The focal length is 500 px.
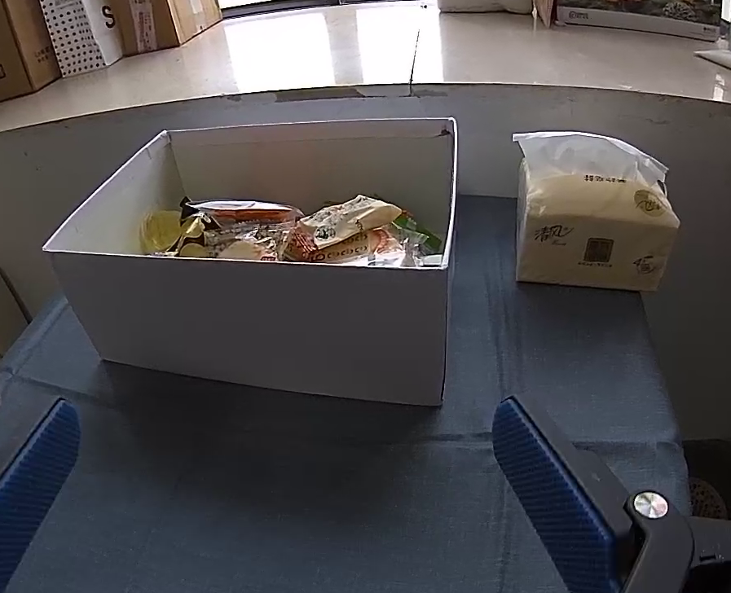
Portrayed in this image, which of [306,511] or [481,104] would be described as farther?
[481,104]

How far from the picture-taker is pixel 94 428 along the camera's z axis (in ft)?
1.094

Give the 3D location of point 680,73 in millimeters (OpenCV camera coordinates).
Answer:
(388, -246, 465)

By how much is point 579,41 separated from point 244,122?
452 mm

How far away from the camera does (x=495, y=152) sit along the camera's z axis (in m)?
0.492

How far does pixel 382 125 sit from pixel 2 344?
842 mm

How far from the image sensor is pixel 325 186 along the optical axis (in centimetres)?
46.4

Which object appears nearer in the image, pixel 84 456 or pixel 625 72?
pixel 84 456

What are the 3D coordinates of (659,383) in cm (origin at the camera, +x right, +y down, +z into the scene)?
(22.3, 6.8, 32.7)

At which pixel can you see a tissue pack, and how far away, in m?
(592,223), 0.365 m

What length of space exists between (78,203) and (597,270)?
0.656 metres

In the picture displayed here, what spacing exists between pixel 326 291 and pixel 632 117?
379 mm

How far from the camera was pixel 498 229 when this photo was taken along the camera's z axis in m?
0.482

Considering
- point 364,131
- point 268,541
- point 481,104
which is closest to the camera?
point 268,541

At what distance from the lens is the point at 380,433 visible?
32.5 cm

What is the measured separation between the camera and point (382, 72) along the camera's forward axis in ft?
1.617

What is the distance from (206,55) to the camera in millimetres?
662

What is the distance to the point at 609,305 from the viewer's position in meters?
0.391
